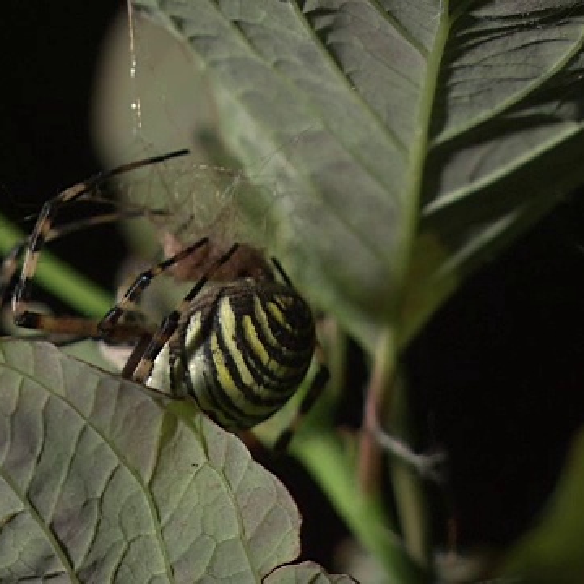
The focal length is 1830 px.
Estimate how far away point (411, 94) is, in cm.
13.5
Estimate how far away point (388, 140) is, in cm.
14.2
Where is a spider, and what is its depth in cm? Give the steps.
Position in the image: (201, 333)
Edge pixels: (13, 249), (325, 378)
Apparent size = √((325 − 13)² + (378 − 249)²) = 338 px
Physical size ≈ 2.7 cm
Depth = focal length × physical size / apparent size = 1830 × 2.7 / 338 = 14.6 cm
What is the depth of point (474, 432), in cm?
18.8
